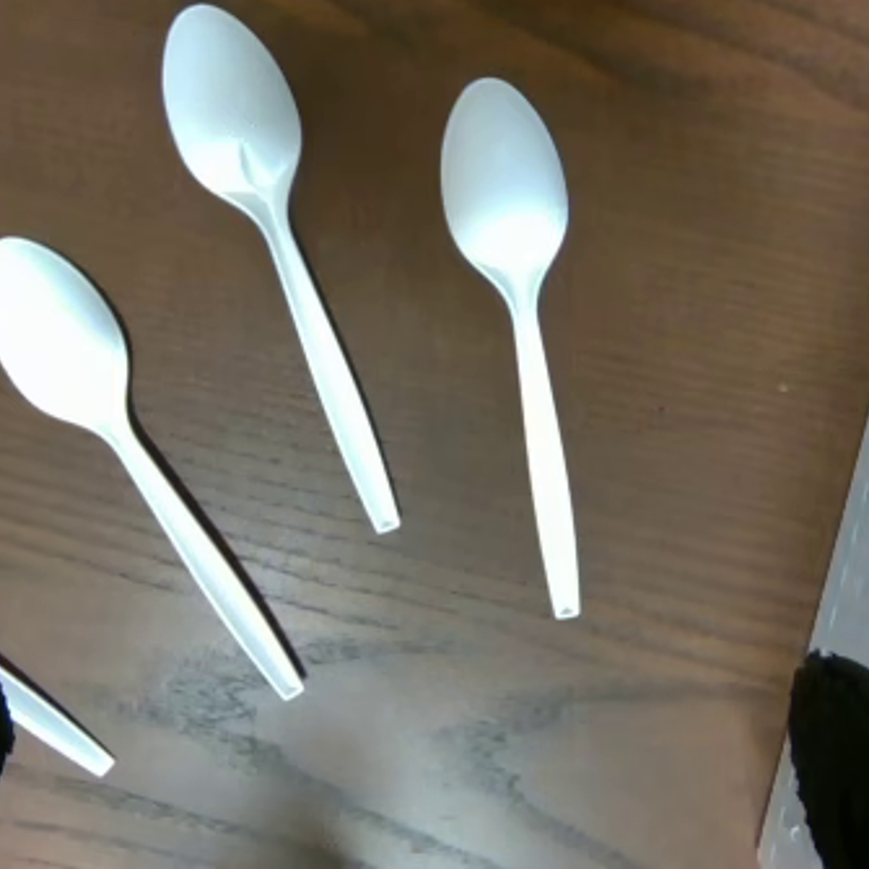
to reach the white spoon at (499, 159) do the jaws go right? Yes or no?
Yes.
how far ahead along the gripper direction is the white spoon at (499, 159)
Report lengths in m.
Roughly 0.188 m.
